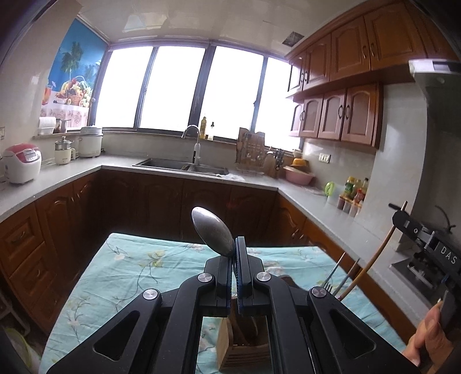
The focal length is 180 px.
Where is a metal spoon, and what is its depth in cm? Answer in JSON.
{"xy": [213, 229], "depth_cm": 9.7}
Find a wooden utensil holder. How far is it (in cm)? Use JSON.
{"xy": [245, 348], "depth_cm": 15.7}
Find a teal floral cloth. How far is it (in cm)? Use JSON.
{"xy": [130, 273], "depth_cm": 35.0}
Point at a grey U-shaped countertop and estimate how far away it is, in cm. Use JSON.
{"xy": [317, 207], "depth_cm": 102.4}
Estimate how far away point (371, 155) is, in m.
1.004
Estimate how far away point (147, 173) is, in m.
1.169
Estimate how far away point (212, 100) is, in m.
1.752
